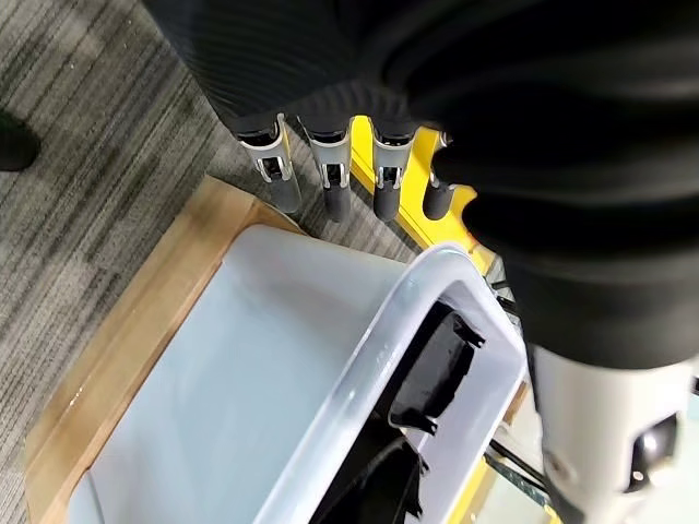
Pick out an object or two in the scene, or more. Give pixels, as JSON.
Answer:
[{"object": "flat light-wood board", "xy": [132, 329]}]

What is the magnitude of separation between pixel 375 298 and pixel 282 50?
0.643 feet

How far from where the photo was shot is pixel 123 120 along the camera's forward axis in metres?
0.467

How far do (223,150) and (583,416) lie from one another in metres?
0.612

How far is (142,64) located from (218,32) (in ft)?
1.756

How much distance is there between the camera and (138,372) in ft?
1.374

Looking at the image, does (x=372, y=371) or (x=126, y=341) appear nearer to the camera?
(x=372, y=371)

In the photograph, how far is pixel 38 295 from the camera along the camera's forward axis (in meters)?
0.468

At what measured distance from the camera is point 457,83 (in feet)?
0.177

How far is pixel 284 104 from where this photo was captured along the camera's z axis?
3.23 inches

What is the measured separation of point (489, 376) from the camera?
0.543 meters

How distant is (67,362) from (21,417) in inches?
3.61

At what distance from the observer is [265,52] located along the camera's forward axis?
0.217ft

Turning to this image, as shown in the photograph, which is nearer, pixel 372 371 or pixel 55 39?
pixel 372 371

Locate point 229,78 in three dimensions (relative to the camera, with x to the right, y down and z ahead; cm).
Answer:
(-2.8, -4.5, 7.5)

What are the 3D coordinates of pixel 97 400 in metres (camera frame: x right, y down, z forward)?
(-0.327, 0.149, 0.434)

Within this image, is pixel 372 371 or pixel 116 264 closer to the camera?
pixel 372 371

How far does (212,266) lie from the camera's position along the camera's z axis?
1.424 ft
